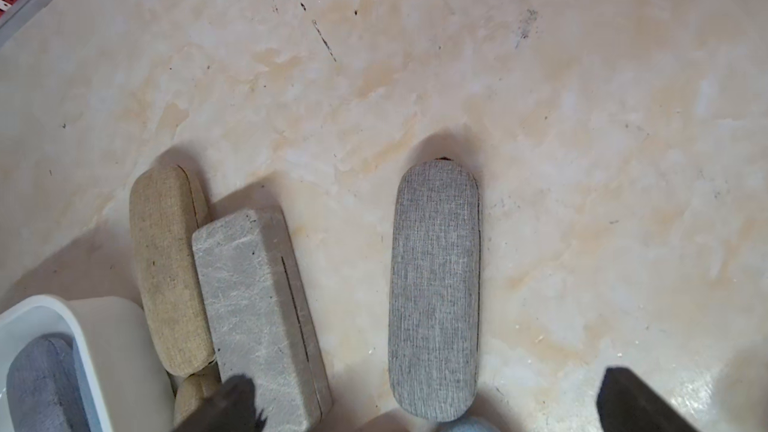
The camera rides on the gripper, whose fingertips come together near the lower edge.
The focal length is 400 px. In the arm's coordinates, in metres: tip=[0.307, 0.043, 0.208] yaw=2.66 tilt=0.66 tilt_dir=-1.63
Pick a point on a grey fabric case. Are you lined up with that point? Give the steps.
Grey fabric case: pixel (435, 284)
Going straight down, the gripper lands at: (511, 294)
Gap right in the picture ≈ -0.046 m
Gap up in the picture ≈ 0.009 m
Picture right, in the arm's axes = (cos(yaw), sin(yaw)) = (cos(2.66), sin(2.66)) = (-0.886, 0.463)
Picture up, in the arm's axes = (-sin(yaw), cos(yaw)) = (-0.463, -0.886)
Move = gap right · picture right + gap up · picture up = -0.046 · (-0.886, 0.463) + 0.009 · (-0.463, -0.886) = (0.037, -0.029) m
New position = tip + move = (0.307, 0.043) + (0.037, -0.029) = (0.344, 0.014) m
Length of the move = √(0.037² + (-0.029)²) = 0.047 m
Lined up (within 0.02 m)? 0.047 ≥ 0.02, so no
